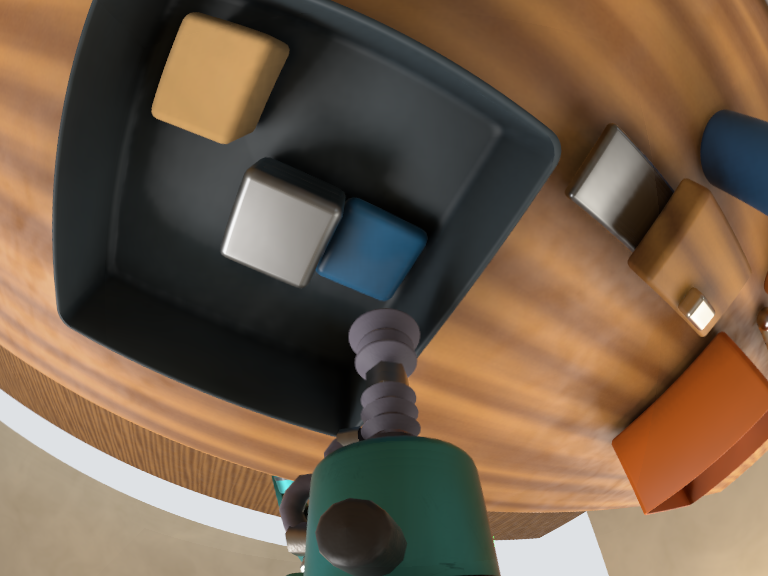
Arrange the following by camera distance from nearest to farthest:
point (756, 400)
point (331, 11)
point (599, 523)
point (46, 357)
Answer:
point (331, 11) → point (756, 400) → point (46, 357) → point (599, 523)

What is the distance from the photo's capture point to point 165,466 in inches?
71.09

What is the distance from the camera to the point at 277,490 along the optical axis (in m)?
0.64

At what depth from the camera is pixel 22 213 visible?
147mm

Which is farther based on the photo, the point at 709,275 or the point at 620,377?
the point at 620,377

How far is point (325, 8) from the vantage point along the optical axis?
0.237 feet

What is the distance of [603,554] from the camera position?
1403mm

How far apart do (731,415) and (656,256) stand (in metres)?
0.20

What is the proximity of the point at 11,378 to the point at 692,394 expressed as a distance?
10.178 ft

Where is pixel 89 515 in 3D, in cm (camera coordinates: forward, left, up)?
(180.5, 247.6, -191.3)

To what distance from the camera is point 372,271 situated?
0.16 m

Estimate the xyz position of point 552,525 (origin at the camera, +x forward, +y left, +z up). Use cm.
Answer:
(275.7, -170.9, -240.8)

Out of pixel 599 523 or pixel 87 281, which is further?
pixel 599 523

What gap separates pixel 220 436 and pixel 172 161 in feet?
0.76

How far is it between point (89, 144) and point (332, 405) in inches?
6.59

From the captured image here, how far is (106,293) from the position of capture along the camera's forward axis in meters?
0.15

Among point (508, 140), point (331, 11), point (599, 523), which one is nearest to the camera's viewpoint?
point (331, 11)

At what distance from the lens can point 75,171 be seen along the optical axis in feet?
0.32

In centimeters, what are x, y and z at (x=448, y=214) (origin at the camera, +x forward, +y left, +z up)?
(15.4, -2.9, 3.3)

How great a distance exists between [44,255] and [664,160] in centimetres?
40.3

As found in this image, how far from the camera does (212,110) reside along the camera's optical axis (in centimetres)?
9.6

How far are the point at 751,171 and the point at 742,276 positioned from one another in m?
0.07

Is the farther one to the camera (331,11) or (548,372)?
(548,372)
